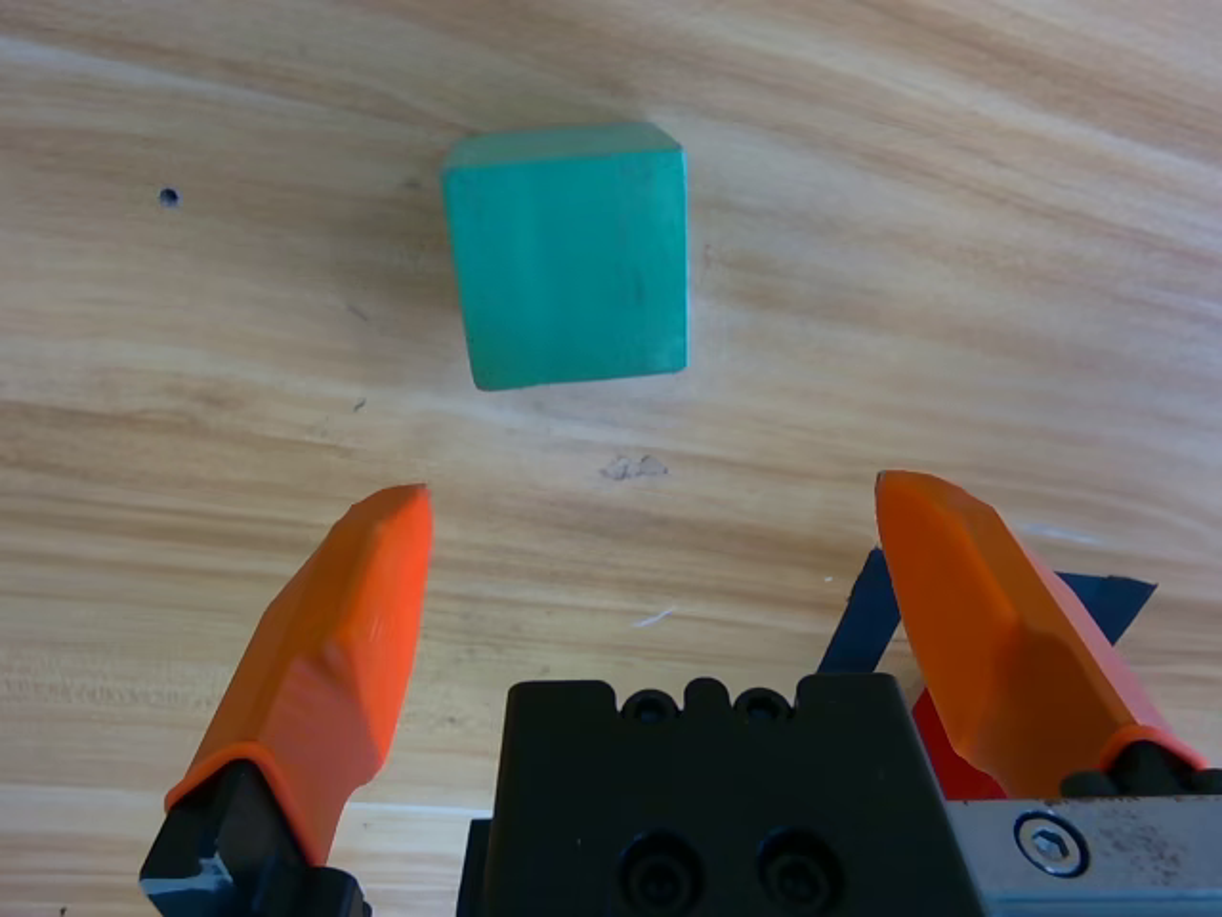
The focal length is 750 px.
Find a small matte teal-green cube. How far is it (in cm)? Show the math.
Location: (566, 218)
Endpoints: (454, 265), (686, 243)
Size in pixels = sqrt((686 - 454)^2 + (265 - 243)^2) = 233 px
Real size ≈ 4.0 cm
Depth = focal length * real size / size in pixels = 750 * 4.0 / 233 = 12.9 cm
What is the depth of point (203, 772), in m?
0.077
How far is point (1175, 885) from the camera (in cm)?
6.4
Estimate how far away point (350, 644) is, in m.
0.097
